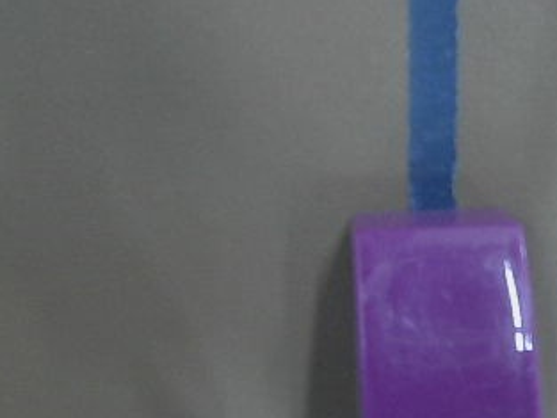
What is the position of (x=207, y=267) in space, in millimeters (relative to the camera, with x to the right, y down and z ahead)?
(-14, 12, 170)

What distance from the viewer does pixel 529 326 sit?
5.43 inches

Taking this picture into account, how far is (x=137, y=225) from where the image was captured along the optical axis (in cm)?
16.9

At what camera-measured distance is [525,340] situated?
0.137 m

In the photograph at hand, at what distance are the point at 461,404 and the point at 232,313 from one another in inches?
2.12

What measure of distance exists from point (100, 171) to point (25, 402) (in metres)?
0.050

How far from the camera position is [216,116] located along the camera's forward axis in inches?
6.49

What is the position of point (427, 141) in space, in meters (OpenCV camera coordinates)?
(0.030, -0.013, 0.163)

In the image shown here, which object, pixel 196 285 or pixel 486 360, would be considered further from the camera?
pixel 196 285

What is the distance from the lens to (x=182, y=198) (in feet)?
0.551

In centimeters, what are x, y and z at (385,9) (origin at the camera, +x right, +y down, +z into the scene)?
(2.1, -3.9, 15.9)

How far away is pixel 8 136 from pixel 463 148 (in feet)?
0.292

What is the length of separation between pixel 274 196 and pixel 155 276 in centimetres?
2.9

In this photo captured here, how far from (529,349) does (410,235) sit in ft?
0.092

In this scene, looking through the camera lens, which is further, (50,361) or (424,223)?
(50,361)

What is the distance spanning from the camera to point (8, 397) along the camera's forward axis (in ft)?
0.579

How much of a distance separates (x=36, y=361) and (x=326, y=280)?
0.198ft

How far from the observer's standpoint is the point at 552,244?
0.164 m

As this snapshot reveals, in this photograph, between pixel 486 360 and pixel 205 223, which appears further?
pixel 205 223

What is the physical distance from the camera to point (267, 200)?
0.167 meters

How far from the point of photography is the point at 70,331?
17.3 cm
